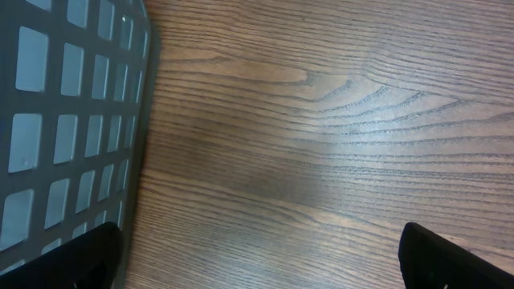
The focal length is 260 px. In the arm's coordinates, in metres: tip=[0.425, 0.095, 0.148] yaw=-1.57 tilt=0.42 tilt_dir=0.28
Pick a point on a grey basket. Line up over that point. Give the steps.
Grey basket: at (75, 95)
Where the gripper would land: (276, 172)
Gap right in the image: about -0.106 m
Gap up in the image: about 0.058 m
Image right, in the arm's axes = (cos(yaw), sin(yaw)) = (cos(-1.57), sin(-1.57)) = (0.001, -1.000)
Image up, in the arm's axes = (-sin(yaw), cos(yaw)) = (1.000, 0.001)
Move = gap right * image right + gap up * image up = -0.106 * (0.001, -1.000) + 0.058 * (1.000, 0.001) = (0.058, 0.106) m
Target = tip + move = (0.425, 0.095) + (0.058, 0.106) = (0.483, 0.201) m
Length of the move = sqrt(0.058^2 + 0.106^2) = 0.121 m
Lined up before moving (within 0.02 m)? 0.121 >= 0.02, so no
